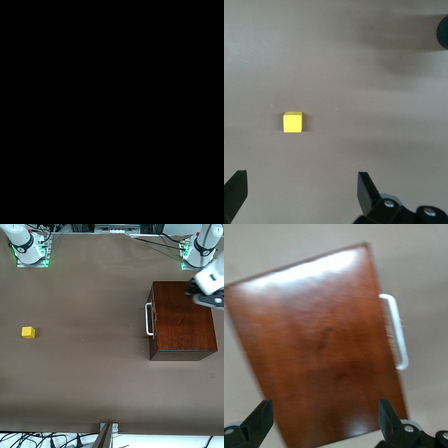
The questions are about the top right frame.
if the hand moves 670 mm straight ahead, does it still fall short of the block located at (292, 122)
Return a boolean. False
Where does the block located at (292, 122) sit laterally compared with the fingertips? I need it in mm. 51 mm to the left
